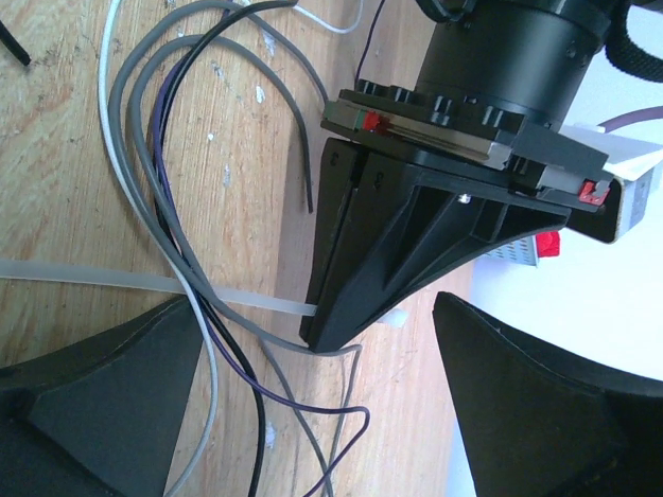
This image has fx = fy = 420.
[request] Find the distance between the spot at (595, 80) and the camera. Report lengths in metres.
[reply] The depth is 0.587 metres.
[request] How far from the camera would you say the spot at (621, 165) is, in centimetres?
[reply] The camera is 17.0 centimetres from the spot at (621, 165).
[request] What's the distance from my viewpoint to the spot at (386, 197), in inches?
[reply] The spot at (386, 197) sits about 5.3 inches away.
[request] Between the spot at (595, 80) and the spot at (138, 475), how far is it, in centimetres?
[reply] Straight line: 70.9 centimetres.
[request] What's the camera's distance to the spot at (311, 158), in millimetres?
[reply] 212 millimetres, roughly.
